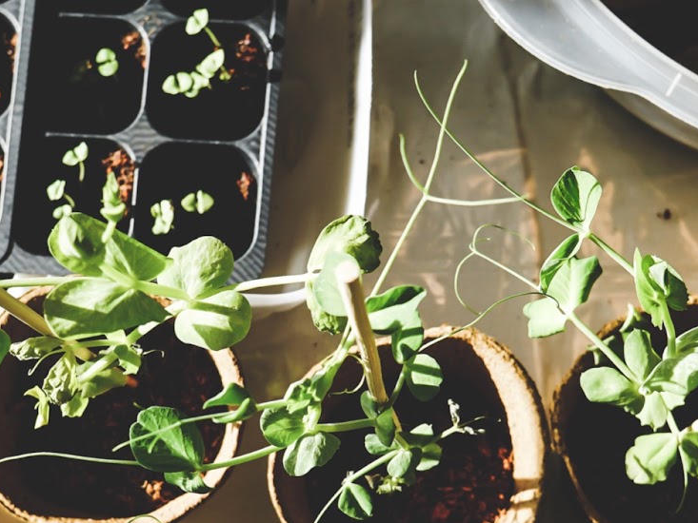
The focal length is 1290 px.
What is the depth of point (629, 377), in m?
0.326
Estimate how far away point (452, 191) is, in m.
0.428
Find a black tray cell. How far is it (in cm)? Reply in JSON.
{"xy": [186, 198], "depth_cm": 39.8}
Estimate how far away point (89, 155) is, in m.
0.406
